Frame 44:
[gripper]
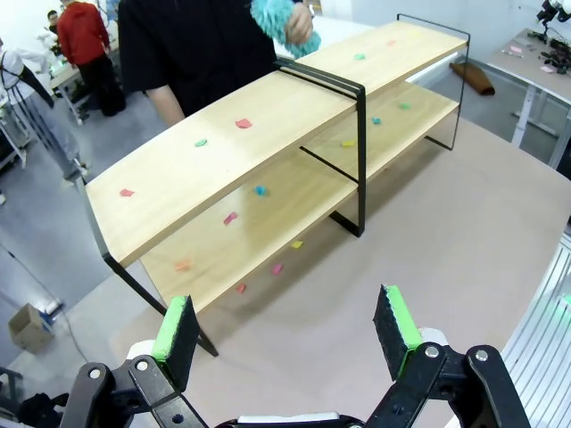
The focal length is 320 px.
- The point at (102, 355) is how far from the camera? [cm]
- 148 centimetres.
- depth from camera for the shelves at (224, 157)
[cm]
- 41 centimetres.
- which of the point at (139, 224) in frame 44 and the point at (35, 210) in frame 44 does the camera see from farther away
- The point at (35, 210) in frame 44.
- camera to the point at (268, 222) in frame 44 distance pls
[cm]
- 57 centimetres.
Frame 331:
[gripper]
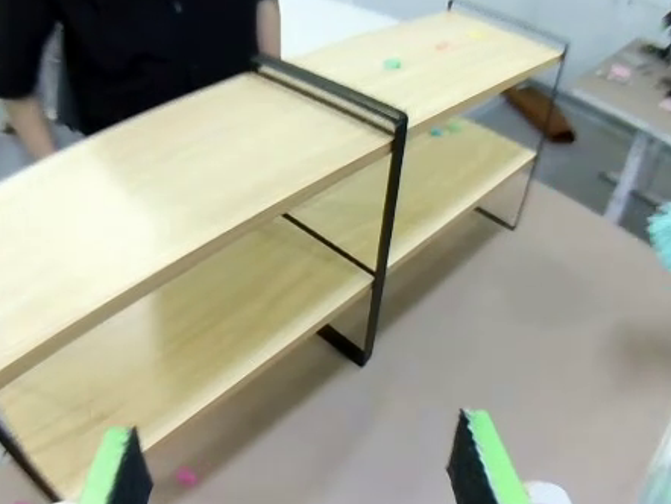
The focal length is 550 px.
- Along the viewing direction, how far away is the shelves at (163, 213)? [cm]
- 39 centimetres.
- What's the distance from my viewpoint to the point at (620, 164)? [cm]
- 278 centimetres.
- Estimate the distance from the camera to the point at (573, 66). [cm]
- 309 centimetres.
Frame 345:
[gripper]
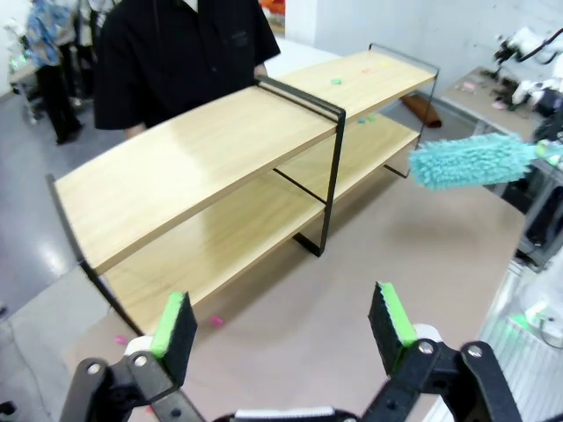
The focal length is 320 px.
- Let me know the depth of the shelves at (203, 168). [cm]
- 39 centimetres.
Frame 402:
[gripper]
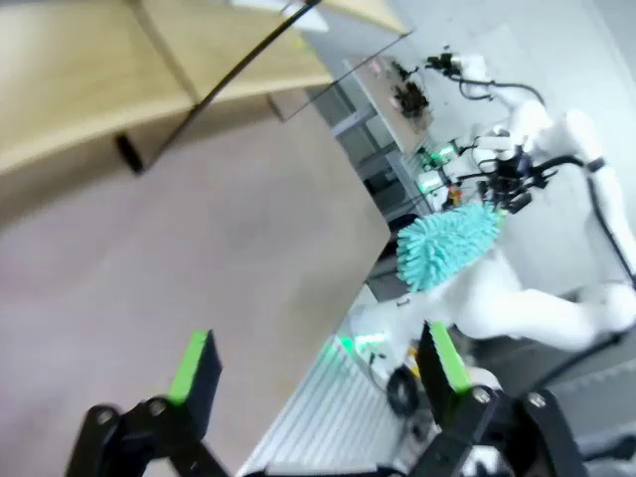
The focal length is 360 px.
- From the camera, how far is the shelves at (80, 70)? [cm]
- 26 centimetres.
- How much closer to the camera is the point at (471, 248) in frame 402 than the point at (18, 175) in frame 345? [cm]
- 170 centimetres.
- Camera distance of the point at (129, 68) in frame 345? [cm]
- 62 centimetres.
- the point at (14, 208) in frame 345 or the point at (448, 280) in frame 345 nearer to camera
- The point at (448, 280) in frame 345.
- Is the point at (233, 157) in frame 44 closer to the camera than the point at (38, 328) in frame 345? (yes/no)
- Yes.
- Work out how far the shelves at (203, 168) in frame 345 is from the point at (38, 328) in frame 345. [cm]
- 173 centimetres.
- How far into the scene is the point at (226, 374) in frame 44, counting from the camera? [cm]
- 56 centimetres.
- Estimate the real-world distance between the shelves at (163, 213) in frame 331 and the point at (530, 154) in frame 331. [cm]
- 64 centimetres.
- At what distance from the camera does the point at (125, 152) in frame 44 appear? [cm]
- 264 centimetres.
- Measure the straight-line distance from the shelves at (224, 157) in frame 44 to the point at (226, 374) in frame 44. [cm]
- 40 centimetres.
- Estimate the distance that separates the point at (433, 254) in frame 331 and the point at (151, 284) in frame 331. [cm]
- 61 centimetres.
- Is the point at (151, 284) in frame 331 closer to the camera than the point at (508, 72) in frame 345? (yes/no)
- Yes.
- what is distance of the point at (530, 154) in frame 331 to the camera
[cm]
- 84 centimetres.
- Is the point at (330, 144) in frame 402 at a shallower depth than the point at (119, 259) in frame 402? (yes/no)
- No.
